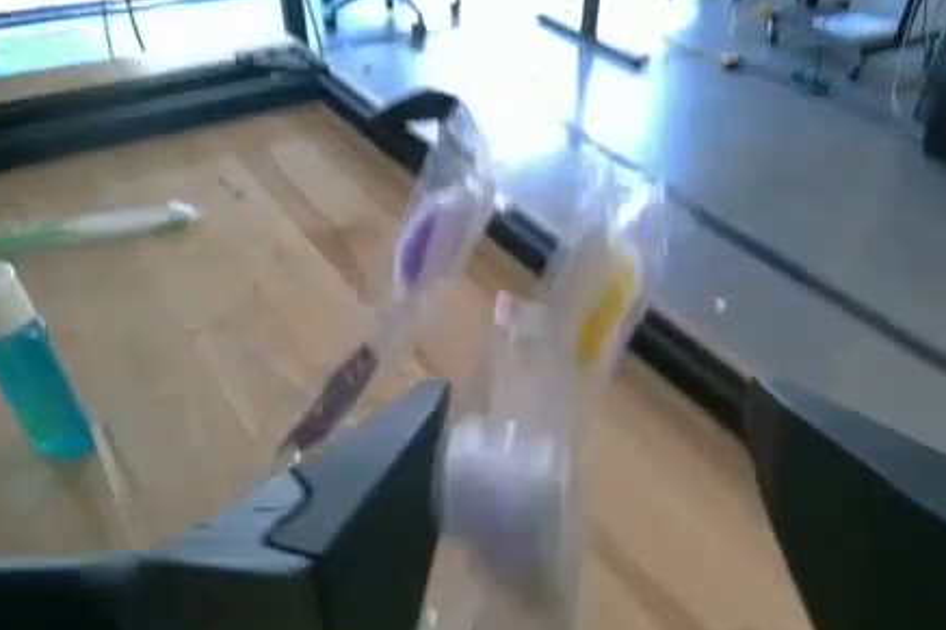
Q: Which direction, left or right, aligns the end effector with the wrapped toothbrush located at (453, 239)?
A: It's left for the wrapped toothbrush located at (453, 239).
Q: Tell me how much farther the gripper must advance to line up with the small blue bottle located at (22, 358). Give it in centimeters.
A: Looks like 15 cm.
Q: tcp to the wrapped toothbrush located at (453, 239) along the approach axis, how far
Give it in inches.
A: 3 in more.
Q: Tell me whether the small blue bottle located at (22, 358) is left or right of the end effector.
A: The small blue bottle located at (22, 358)? left.
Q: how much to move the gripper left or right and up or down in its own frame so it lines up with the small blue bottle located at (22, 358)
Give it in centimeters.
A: It's 21 cm to the left and 7 cm down.
